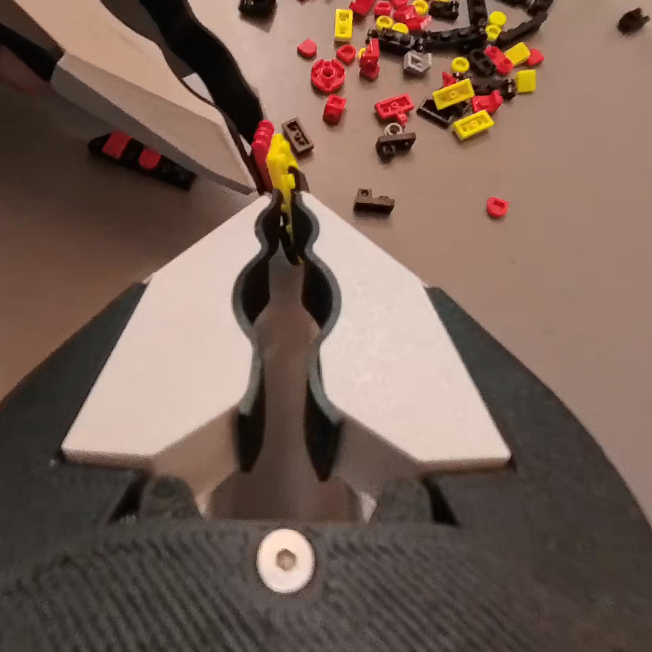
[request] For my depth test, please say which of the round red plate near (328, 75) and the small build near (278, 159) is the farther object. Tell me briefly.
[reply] The round red plate.
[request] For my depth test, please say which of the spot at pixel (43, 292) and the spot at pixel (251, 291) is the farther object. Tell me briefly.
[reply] The spot at pixel (43, 292).
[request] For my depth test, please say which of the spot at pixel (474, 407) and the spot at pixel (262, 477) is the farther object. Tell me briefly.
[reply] The spot at pixel (262, 477).
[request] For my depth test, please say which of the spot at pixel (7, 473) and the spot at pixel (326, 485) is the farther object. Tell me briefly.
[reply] The spot at pixel (326, 485).
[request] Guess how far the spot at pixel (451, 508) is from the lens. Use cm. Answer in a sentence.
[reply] The depth is 6.6 cm.
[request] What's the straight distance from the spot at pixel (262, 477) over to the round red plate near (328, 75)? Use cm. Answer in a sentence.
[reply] The distance is about 17.1 cm.
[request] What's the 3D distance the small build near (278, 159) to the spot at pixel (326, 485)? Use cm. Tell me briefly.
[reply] About 11.5 cm.
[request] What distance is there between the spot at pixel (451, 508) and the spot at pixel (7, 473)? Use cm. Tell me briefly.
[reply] About 5.8 cm, straight-line.
